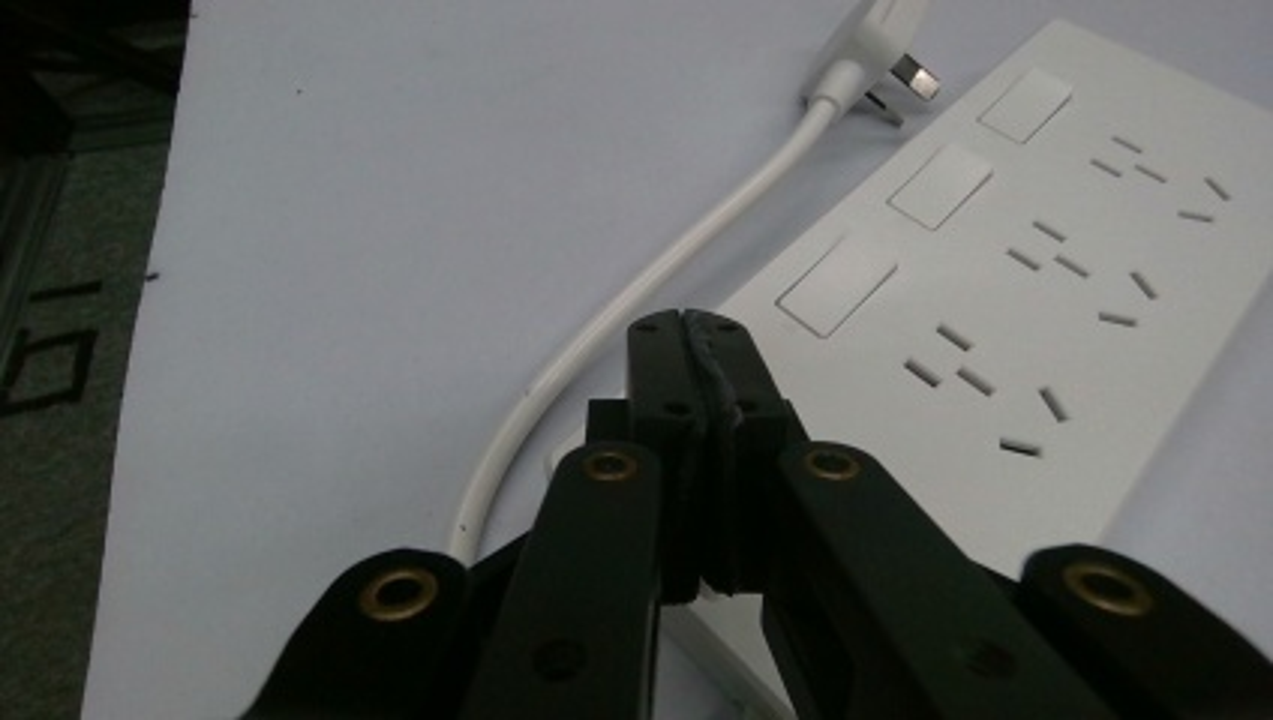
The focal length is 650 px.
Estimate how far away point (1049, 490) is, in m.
0.125
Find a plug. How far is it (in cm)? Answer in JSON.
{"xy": [863, 52], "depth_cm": 18.9}
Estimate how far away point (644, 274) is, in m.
0.163
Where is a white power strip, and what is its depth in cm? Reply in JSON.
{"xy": [992, 319], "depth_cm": 14.5}
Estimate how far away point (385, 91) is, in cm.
21.9
